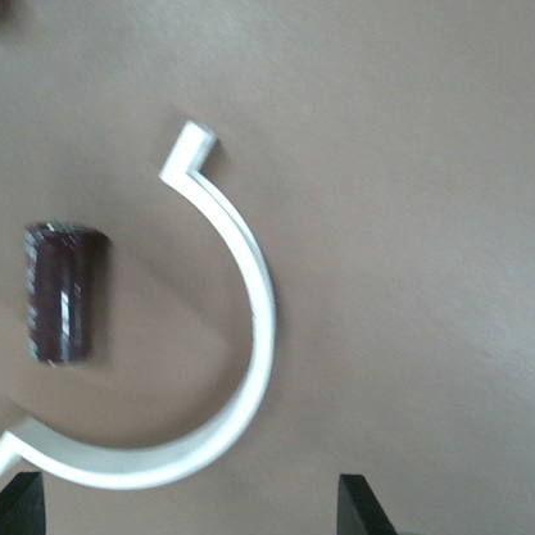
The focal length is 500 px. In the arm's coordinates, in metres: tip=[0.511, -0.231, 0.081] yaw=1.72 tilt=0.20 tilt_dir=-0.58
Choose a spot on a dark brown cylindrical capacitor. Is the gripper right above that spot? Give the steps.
Dark brown cylindrical capacitor: pixel (64, 294)
Spot straight below the gripper: (223, 401)
Error right in the image ≈ -0.067 m
Error up in the image ≈ 0.057 m
Image right, in the arm's axes = (cos(yaw), sin(yaw)) = (cos(1.72), sin(1.72)) = (-0.149, 0.989)
Image up, in the arm's axes = (-sin(yaw), cos(yaw)) = (-0.989, -0.149)
Move = error right × image right + error up × image up = -0.067 × (-0.149, 0.989) + 0.057 × (-0.989, -0.149) = (-0.046, -0.075) m
Target = tip + move = (0.511, -0.231) + (-0.046, -0.075) = (0.465, -0.306) m
Length of the move = √((-0.046)² + (-0.075)²) = 0.088 m
Lined up (within 0.02 m)? 0.088 ≥ 0.02, so no
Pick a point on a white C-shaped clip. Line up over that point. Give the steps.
White C-shaped clip: pixel (248, 399)
Spot straight below the gripper: (223, 401)
Error right in the image ≈ 0.013 m
Error up in the image ≈ 0.008 m
Image right, in the arm's axes = (cos(yaw), sin(yaw)) = (cos(1.72), sin(1.72)) = (-0.149, 0.989)
Image up, in the arm's axes = (-sin(yaw), cos(yaw)) = (-0.989, -0.149)
Move = error right × image right + error up × image up = 0.013 × (-0.149, 0.989) + 0.008 × (-0.989, -0.149) = (-0.010, 0.012) m
Target = tip + move = (0.511, -0.231) + (-0.010, 0.012) = (0.501, -0.219) m
Length of the move = √((-0.010)² + 0.012²) = 0.016 m
Already lined up (within 0.02 m)? 0.016 < 0.02, so yes
